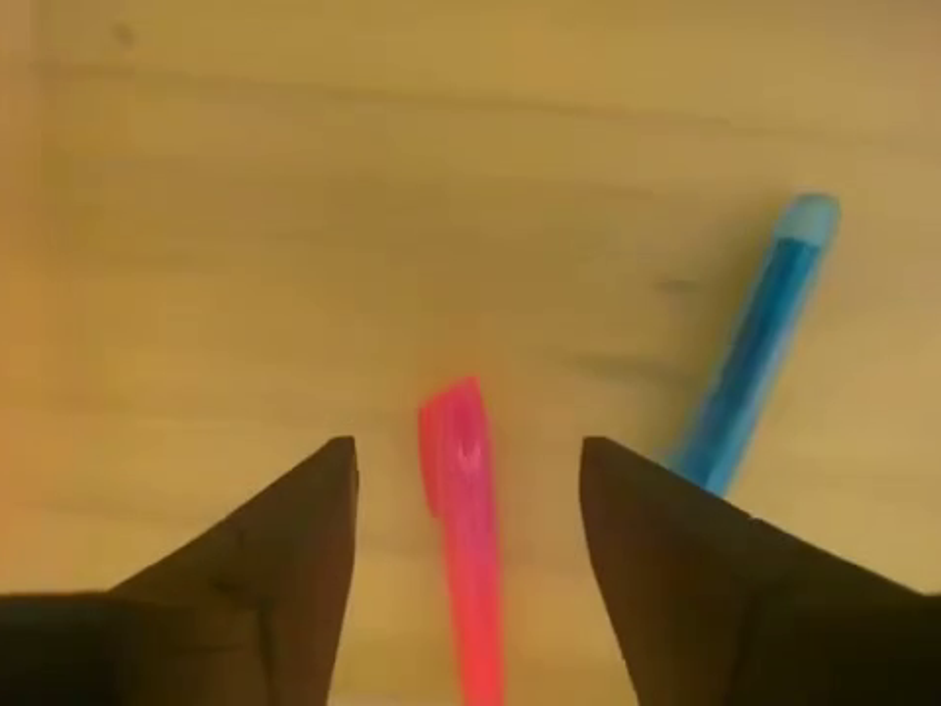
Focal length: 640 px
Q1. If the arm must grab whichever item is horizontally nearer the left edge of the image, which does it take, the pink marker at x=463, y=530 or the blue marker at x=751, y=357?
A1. The pink marker

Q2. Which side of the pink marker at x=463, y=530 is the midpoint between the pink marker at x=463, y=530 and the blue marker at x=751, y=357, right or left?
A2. Right

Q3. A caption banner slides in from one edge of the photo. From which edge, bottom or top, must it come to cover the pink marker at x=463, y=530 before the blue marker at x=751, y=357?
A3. Bottom

